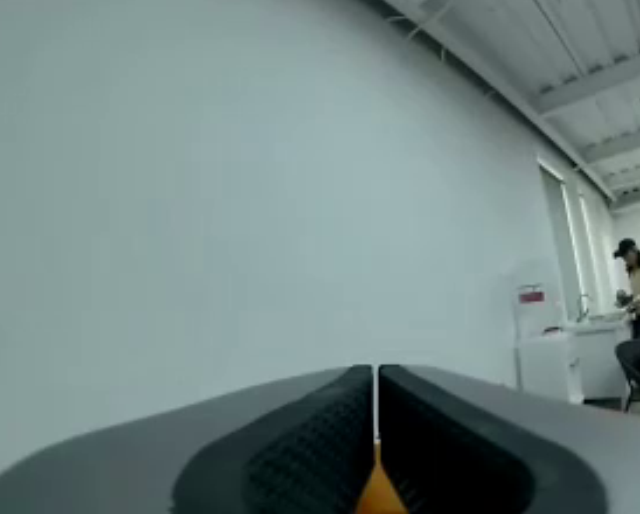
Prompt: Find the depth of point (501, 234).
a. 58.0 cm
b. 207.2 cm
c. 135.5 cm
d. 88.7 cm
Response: b.

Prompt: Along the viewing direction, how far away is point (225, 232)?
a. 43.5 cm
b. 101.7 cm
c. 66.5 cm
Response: b.

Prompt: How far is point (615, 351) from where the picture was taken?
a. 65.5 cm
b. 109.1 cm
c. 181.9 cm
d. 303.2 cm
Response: c.

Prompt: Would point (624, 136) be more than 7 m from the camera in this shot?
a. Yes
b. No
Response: b.

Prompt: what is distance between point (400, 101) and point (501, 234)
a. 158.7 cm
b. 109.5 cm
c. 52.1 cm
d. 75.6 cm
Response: b.

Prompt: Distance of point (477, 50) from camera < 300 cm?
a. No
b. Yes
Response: b.

